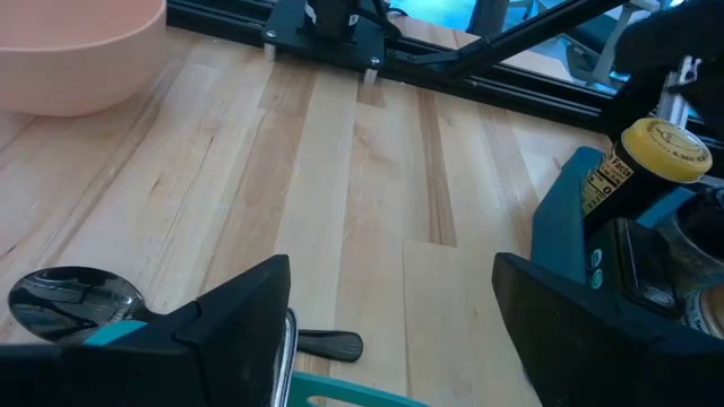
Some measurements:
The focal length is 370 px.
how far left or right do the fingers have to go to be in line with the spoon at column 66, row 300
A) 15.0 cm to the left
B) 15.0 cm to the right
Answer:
A
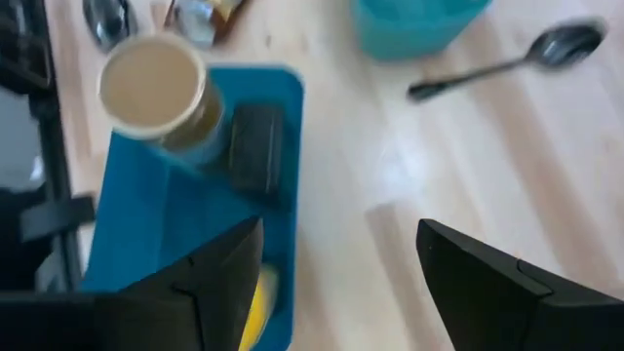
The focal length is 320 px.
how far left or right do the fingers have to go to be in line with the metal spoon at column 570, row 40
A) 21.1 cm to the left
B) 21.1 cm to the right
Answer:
B
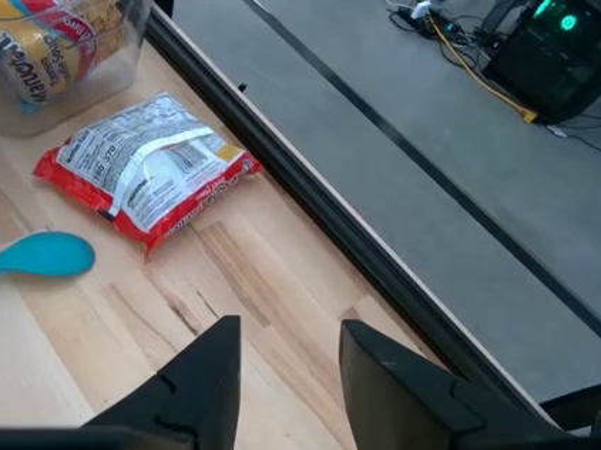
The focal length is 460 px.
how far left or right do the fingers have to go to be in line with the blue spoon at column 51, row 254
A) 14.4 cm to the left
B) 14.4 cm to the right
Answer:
A
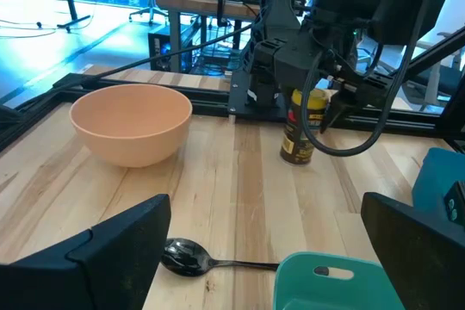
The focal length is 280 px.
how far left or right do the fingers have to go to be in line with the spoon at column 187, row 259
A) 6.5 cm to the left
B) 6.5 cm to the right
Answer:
A
